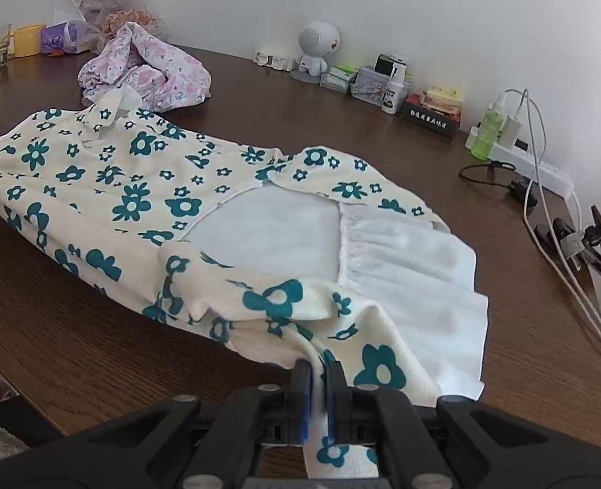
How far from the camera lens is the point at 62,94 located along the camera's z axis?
532 mm

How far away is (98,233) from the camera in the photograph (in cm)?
20.2

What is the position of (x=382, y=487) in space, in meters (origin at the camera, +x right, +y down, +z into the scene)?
(0.013, 0.038, 0.052)

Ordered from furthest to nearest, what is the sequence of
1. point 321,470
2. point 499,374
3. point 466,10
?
point 466,10
point 499,374
point 321,470

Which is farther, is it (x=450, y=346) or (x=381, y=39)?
(x=381, y=39)

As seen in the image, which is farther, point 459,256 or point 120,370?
point 459,256

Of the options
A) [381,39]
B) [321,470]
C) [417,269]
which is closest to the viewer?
[321,470]

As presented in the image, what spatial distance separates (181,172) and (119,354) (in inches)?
8.17

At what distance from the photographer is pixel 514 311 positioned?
1.041 feet

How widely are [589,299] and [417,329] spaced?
268mm

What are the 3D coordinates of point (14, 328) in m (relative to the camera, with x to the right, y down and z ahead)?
(-0.194, 0.051, 0.207)

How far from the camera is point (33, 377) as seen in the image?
0.609 ft

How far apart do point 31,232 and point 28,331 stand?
0.215 ft

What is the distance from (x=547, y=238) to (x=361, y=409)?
0.456 meters

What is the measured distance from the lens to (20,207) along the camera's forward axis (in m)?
0.221

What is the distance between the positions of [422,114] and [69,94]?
622mm

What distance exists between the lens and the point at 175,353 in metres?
0.224

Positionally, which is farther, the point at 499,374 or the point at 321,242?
the point at 321,242

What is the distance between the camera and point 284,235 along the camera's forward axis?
13.10 inches

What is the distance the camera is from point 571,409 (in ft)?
0.773

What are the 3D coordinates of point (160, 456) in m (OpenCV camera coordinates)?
(-0.027, 0.039, 0.062)

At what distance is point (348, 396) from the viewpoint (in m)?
0.101

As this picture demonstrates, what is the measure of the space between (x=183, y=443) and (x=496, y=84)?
2.649 ft
